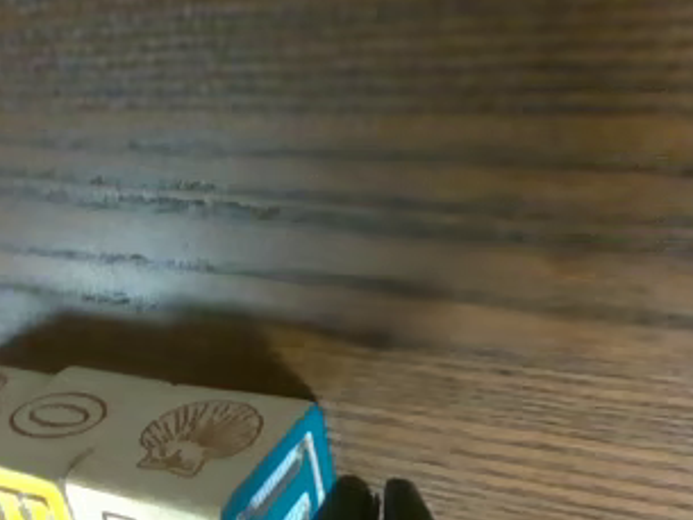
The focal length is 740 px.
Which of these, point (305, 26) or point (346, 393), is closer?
point (305, 26)

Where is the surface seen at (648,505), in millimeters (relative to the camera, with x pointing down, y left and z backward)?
(36, -44, -106)

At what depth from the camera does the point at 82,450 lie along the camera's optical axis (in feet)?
0.40

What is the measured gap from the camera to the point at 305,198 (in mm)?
113

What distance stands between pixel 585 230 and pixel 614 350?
18 millimetres

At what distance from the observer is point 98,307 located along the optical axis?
0.14m

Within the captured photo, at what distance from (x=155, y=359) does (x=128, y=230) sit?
0.03 metres

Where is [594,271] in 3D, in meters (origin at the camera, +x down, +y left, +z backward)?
(0.001, -0.033, -0.097)

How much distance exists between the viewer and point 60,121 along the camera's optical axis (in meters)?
0.13

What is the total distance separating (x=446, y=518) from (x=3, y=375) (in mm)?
96

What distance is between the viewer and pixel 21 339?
0.16m

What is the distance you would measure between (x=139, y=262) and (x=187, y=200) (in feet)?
0.06

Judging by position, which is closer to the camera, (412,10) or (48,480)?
(412,10)

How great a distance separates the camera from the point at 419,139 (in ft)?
0.33

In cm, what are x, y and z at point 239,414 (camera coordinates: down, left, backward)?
(2.6, 1.8, -12.6)

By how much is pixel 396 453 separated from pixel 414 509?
0.04 metres

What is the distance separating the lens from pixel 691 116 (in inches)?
3.35

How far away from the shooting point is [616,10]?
0.08 meters

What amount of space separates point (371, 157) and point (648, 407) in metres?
0.05

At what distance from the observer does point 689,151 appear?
87mm
